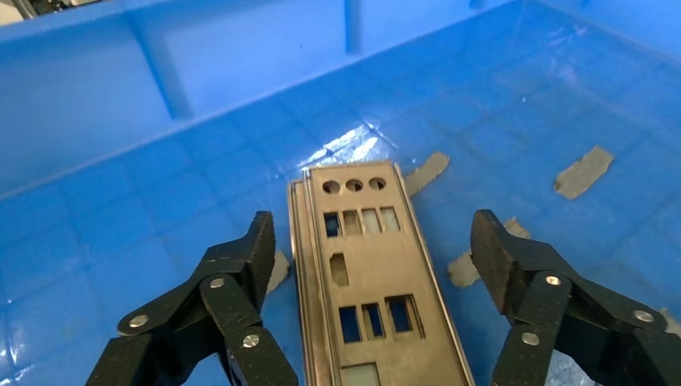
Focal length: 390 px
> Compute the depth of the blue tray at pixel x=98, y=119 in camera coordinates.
19.2 cm
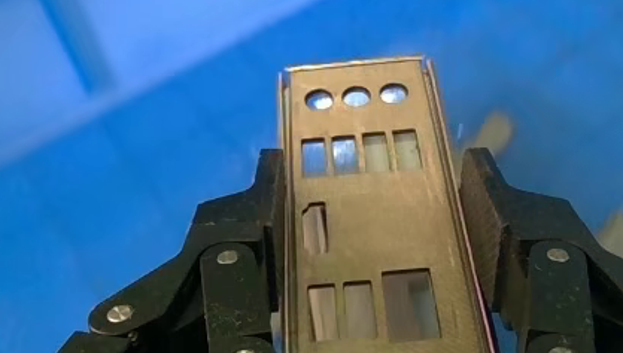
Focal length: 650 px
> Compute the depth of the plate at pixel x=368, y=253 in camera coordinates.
15.4 cm
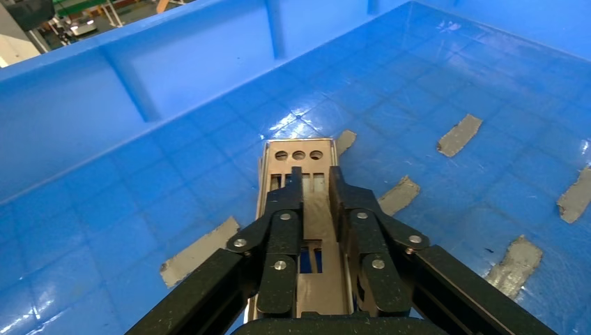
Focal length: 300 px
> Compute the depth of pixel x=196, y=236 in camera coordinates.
16.7 cm
